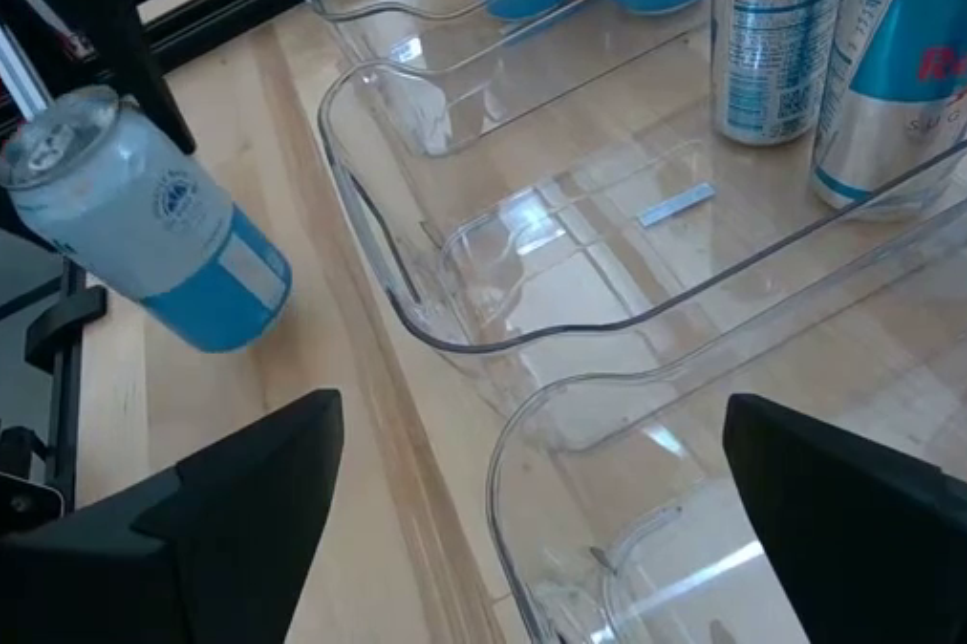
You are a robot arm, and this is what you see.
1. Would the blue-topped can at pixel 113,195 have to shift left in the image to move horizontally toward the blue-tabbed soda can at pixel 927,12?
no
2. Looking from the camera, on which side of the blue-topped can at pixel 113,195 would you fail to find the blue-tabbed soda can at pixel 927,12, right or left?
left
